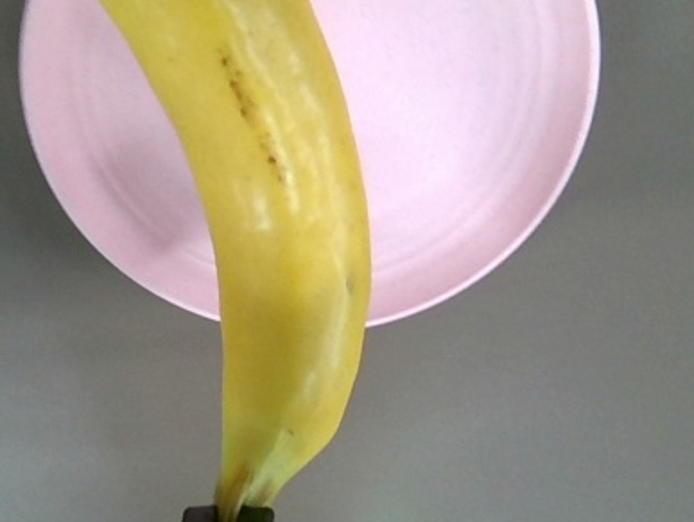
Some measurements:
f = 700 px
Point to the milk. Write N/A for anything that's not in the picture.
N/A
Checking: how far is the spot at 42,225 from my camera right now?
29.3 centimetres
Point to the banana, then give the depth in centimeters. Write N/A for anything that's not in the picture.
269,217, 13.5 centimetres
